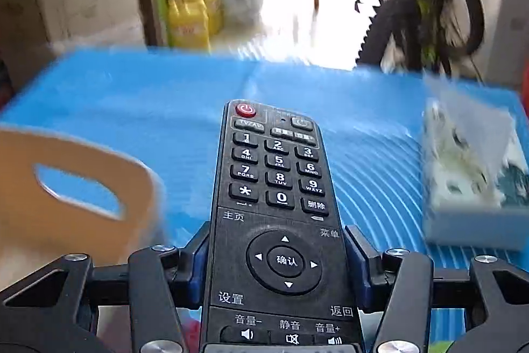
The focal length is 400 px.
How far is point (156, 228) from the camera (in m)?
0.188
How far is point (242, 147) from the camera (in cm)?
14.4
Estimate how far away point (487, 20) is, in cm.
131.7
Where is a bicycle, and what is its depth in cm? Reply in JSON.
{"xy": [408, 21], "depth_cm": 70.6}
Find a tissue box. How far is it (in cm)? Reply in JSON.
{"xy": [501, 216], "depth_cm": 27.0}
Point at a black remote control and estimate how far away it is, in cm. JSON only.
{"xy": [277, 262], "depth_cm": 10.7}
